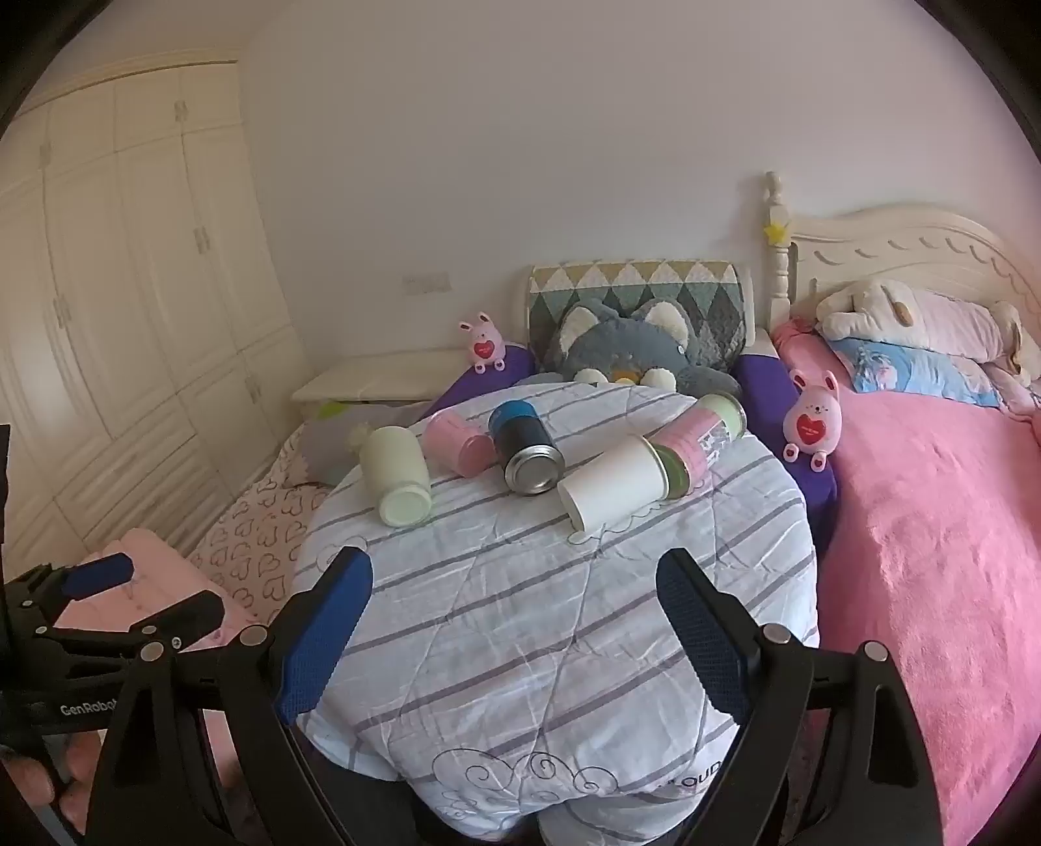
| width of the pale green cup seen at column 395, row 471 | 6.8 centimeters. |
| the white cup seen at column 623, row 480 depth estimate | 34.6 centimeters. |
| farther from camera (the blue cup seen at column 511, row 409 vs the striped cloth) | The blue cup. |
